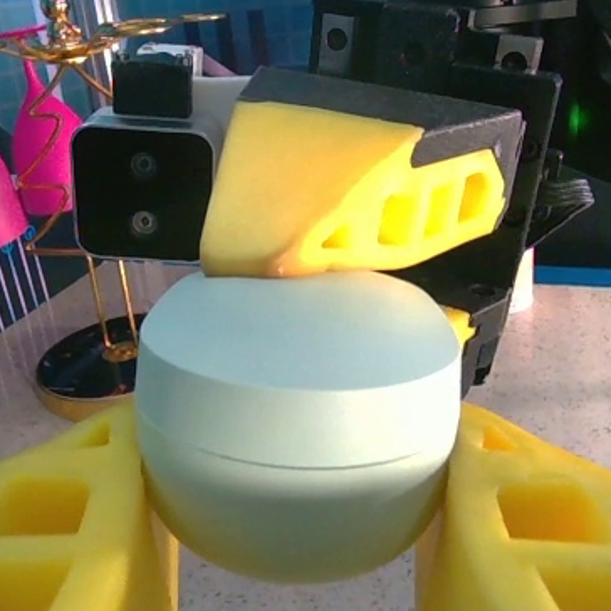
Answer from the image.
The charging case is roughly 0.04 meters across.
